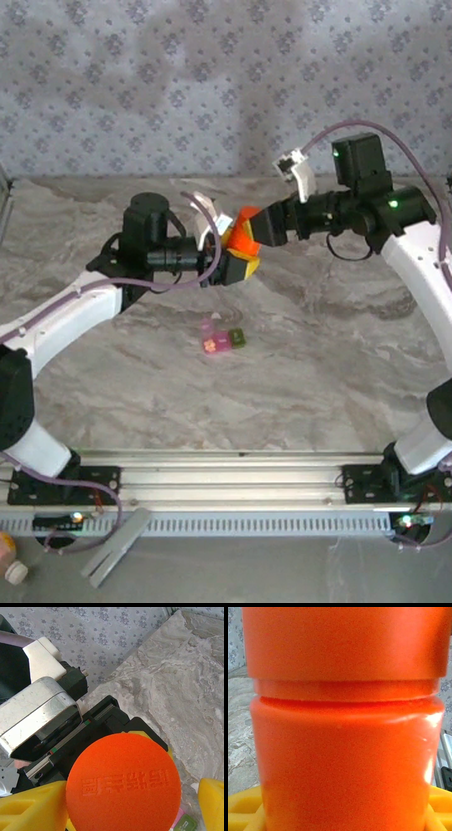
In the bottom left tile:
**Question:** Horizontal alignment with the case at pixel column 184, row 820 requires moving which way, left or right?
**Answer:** right

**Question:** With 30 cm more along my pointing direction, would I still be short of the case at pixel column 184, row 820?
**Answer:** no

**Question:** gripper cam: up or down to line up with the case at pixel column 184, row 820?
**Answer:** down

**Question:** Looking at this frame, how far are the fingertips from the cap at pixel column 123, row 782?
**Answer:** ~2 cm

